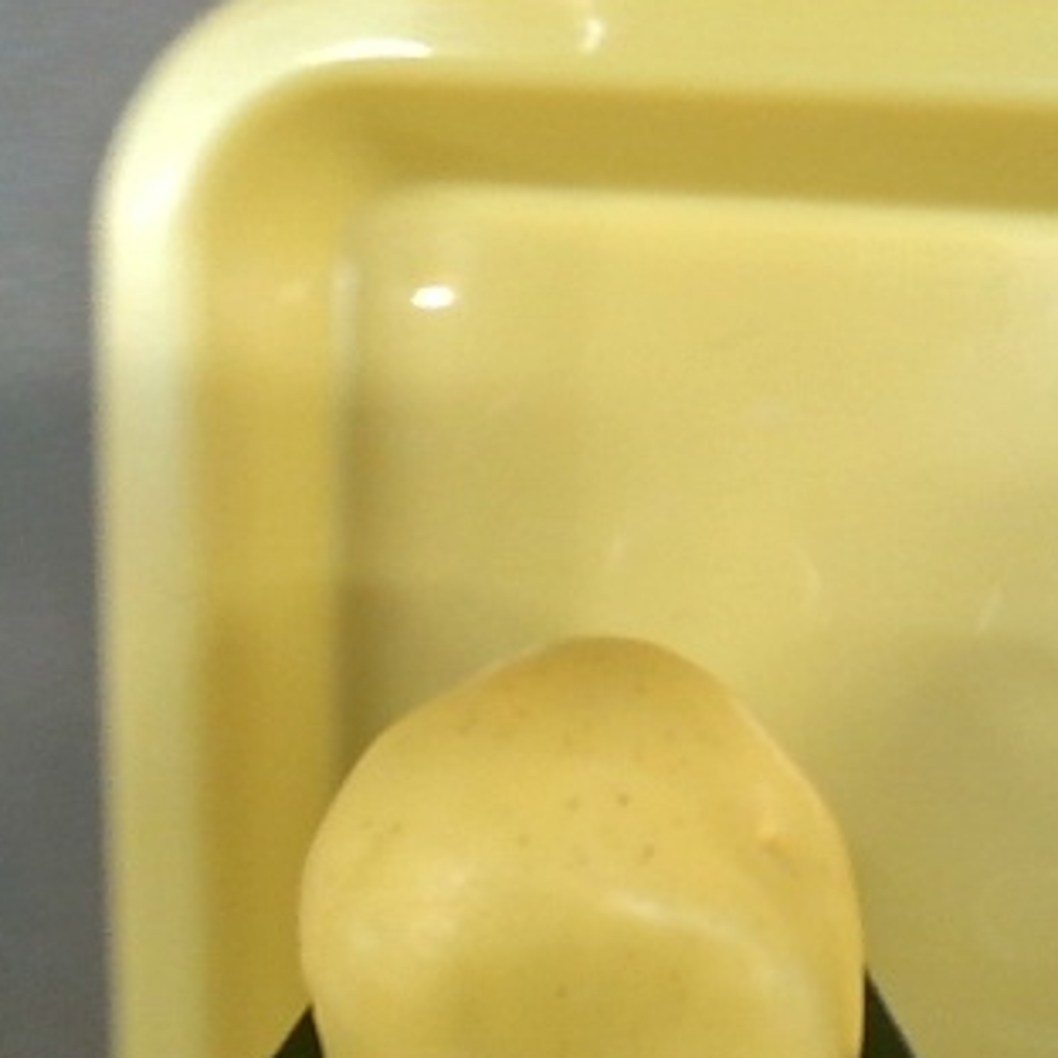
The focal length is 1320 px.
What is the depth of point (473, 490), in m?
0.216
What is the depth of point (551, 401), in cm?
21.2
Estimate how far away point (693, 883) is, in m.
0.119
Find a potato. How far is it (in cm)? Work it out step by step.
Position in the image: (581, 927)
Edge pixels: (313, 1007), (859, 1007)
Apparent span = 859 − 313 = 546 px
Physical span ≈ 5.2 cm
Depth = focal length × physical span ÷ apparent span = 1320 × 5.2 ÷ 546 = 12.6 cm
